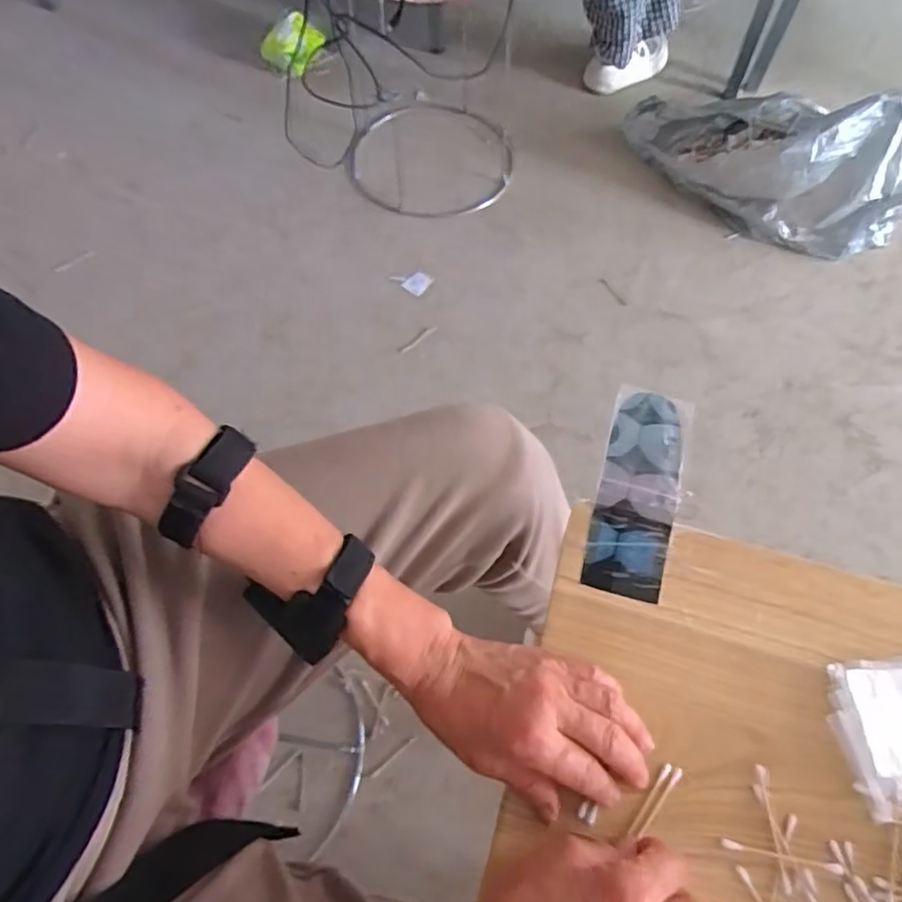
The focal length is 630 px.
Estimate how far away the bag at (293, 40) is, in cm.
147.6
